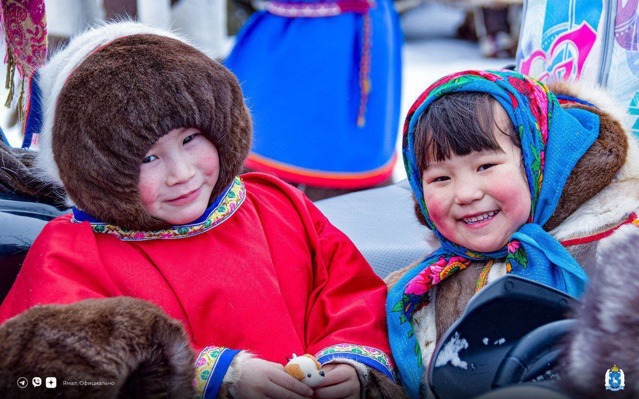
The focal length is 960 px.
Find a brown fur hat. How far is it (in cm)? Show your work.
Pixel: (135, 116)
Endpoints: (43, 168), (227, 70)
Apparent size = √((227 - 43)² + (168 - 70)²) = 208 px
Physical size ≈ 24.6 cm
Distance = focal length · physical size / apparent size = 960 · 24.6 / 208 = 113.5 cm
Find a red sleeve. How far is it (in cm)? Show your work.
Pixel: (334, 284)
Endpoints: (269, 175), (392, 378)
Apparent size = √((392 - 269)² + (378 - 175)²) = 237 px
Physical size ≈ 31.1 cm
Distance = focal length · physical size / apparent size = 960 · 31.1 / 237 = 126.0 cm
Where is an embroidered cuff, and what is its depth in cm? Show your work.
Pixel: (360, 357)
Endpoints: (322, 349), (394, 366)
Apparent size = √((394 - 322)² + (366 - 349)²) = 74 px
Physical size ≈ 9.0 cm
Distance = focal length · physical size / apparent size = 960 · 9.0 / 74 = 116.8 cm
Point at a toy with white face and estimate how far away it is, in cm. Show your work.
Pixel: (305, 369)
Endpoints: (289, 360), (323, 380)
Apparent size = √((323 - 289)² + (380 - 360)²) = 39 px
Physical size ≈ 4.7 cm
Distance = focal length · physical size / apparent size = 960 · 4.7 / 39 = 115.7 cm
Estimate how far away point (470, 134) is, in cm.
114.8
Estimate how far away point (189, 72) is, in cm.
115.9
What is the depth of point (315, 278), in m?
1.287
